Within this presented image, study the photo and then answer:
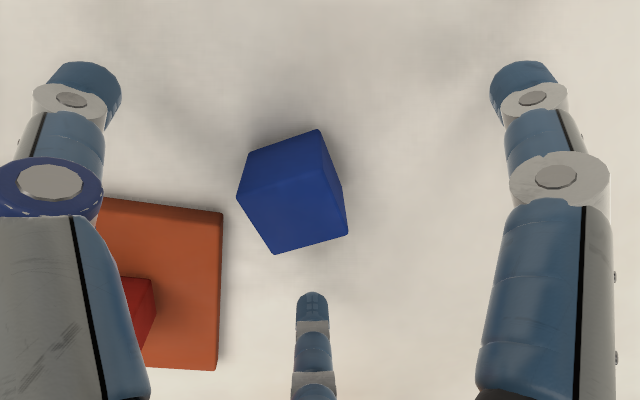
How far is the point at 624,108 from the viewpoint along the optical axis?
0.14 m

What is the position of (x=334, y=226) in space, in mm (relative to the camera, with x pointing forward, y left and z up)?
(132, -6, -11)

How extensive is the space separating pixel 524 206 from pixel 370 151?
0.09m

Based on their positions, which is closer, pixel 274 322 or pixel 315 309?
pixel 315 309

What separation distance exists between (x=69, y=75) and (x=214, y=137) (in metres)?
0.06

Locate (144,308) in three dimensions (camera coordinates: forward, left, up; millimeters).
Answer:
(179, 98, -61)

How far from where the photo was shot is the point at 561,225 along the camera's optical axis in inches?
2.36

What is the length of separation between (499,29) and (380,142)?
62mm

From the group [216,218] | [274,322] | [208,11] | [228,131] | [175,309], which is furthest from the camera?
[274,322]

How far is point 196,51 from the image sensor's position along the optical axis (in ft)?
0.40

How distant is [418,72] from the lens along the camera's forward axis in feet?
0.43

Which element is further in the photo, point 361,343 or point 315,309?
point 361,343

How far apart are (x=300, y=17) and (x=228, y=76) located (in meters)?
0.04

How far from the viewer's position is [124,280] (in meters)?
0.18

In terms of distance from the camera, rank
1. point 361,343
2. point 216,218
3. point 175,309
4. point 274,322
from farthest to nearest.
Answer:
1. point 361,343
2. point 274,322
3. point 175,309
4. point 216,218

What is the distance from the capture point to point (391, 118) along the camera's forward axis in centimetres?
14.2

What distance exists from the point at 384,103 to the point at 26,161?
0.390 ft

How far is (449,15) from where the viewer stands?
11.8 centimetres

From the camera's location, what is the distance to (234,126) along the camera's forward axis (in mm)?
142

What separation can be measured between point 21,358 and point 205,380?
0.29 metres

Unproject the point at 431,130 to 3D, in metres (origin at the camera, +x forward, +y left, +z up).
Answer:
(0.146, -0.051, 0.032)

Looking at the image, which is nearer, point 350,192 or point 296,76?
point 296,76

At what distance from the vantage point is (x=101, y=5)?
0.370ft
